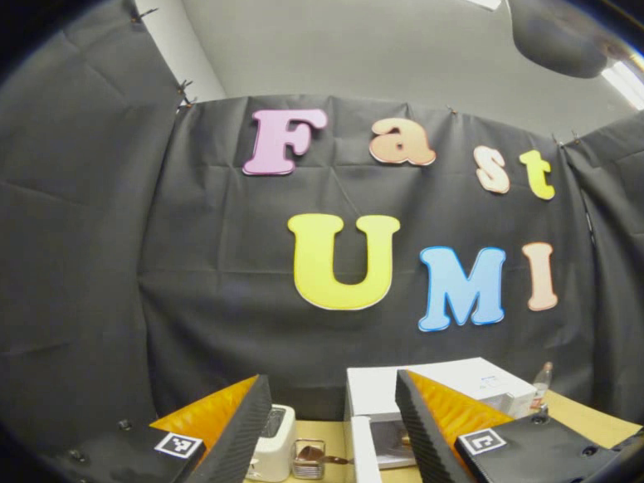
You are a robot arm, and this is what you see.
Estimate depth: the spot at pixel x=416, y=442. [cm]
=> 7.9 centimeters or so.
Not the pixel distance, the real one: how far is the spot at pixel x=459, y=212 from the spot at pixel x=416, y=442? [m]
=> Best guess: 0.957 meters.
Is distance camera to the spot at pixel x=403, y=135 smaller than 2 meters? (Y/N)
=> Y
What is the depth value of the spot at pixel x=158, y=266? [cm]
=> Approximately 75.1 centimeters.
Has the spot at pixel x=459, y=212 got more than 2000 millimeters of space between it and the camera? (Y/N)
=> N
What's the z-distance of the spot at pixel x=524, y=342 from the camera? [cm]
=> It's about 75.4 centimeters away.
